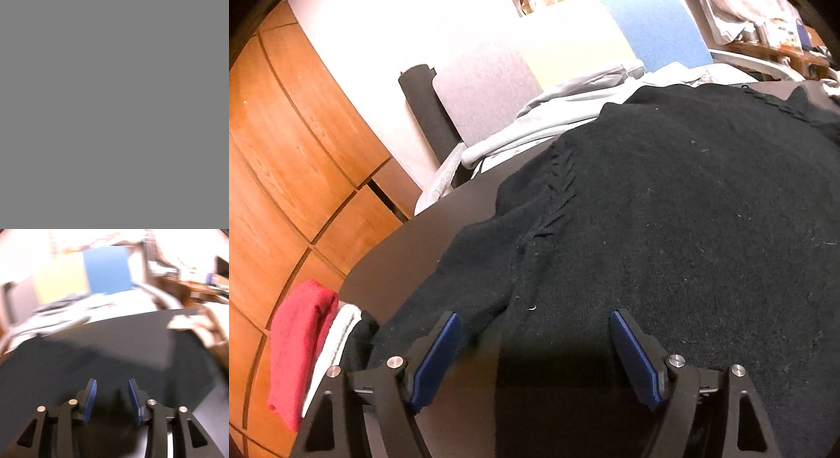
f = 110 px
Q: What depth would a depth sensor at the camera report for the surface at 117,444?
A: 10.2 centimeters
Q: Which of the surface at 153,427 and the sweater seen at 61,369 is at the front, depth-wise?
A: the surface at 153,427
Q: What's the distance from my viewpoint to the surface at 40,328?
A: 56.6 centimeters
Q: Need the farther of the surface at 40,394 and the surface at 143,298 from the camera.
A: the surface at 143,298
Q: Is the surface at 119,285 at less than 60 centimeters from the camera?
A: no
Q: How far is the sweater seen at 61,369 from the surface at 109,337?
A: 13.9 centimeters
Q: The surface at 109,337 — depth?
A: 27.4 centimeters
Q: How much is the distance from the surface at 117,444 to the surface at 119,285?
A: 87.9 centimeters
